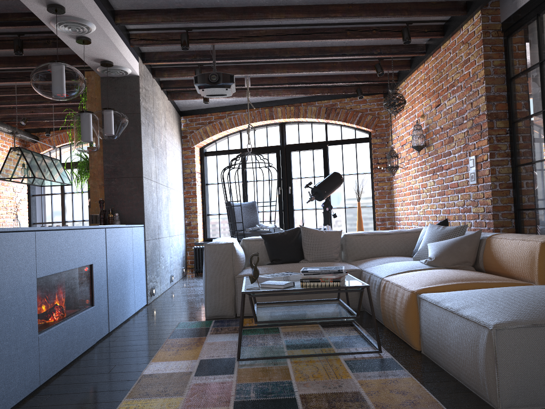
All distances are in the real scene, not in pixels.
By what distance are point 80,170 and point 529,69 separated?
444cm

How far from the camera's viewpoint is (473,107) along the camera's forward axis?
432cm

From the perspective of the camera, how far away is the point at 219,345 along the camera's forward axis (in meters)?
3.13

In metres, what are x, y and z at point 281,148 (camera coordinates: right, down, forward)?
(0.14, -0.97, 7.75)

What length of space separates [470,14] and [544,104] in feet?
3.81

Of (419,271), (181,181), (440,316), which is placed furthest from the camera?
(181,181)

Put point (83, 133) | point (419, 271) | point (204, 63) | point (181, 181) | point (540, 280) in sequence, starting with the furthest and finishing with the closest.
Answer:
point (181, 181) > point (204, 63) > point (83, 133) > point (419, 271) > point (540, 280)

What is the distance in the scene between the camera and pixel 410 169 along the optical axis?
614 cm

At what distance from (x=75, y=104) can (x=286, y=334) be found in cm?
550

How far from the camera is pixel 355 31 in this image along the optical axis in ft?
15.6

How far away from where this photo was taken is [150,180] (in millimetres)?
5297

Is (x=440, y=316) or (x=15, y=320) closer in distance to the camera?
(x=15, y=320)

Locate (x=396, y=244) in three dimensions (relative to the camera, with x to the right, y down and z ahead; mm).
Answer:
(1268, 373, 4814)

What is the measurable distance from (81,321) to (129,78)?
2864 mm

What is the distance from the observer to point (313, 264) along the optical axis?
14.2 feet

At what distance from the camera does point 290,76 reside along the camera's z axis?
6272 millimetres

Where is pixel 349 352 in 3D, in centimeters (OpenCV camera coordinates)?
(44, 84, 273)

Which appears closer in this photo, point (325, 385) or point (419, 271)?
point (325, 385)

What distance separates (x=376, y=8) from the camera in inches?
167

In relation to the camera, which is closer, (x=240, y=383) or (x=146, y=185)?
(x=240, y=383)

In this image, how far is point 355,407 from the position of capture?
6.58 feet

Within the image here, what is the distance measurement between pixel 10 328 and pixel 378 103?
19.8ft

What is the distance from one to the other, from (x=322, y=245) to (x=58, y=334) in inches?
101
